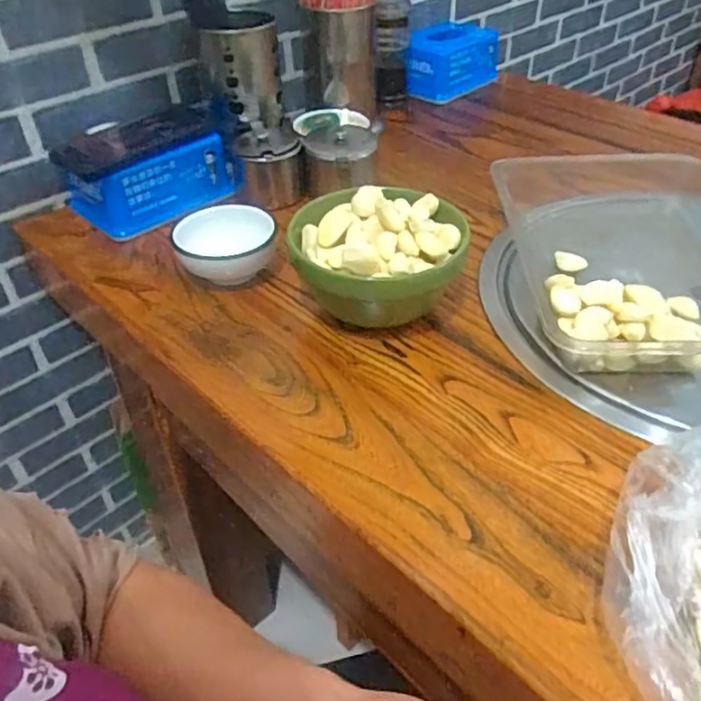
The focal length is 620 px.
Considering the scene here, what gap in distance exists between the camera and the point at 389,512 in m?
0.409

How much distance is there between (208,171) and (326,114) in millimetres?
197

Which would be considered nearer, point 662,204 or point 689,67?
point 662,204

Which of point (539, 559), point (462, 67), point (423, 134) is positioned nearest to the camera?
point (539, 559)

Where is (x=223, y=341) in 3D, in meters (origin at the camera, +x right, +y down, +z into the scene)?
(-0.111, -0.008, 0.545)

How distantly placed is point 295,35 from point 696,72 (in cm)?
173.8

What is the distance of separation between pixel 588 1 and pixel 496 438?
4.261 ft

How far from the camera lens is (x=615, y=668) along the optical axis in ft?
1.086

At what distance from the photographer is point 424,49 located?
36.62 inches

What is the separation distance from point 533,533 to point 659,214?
451 mm

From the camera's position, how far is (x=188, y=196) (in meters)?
0.696

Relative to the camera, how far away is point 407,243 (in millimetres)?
509

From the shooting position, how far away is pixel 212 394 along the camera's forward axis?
493mm

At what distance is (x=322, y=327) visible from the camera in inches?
21.78

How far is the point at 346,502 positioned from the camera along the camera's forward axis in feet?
1.362

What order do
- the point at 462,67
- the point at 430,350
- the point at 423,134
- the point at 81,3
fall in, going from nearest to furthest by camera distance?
1. the point at 430,350
2. the point at 81,3
3. the point at 423,134
4. the point at 462,67

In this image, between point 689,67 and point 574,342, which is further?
point 689,67

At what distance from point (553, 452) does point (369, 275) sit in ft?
0.618

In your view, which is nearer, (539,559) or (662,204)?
(539,559)

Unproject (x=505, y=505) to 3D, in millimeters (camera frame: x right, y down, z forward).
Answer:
(102, 101, 409)

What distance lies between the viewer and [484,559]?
0.381m

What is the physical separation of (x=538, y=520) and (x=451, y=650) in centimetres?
9.7

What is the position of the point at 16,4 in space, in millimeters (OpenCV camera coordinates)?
(-324, -336, 606)
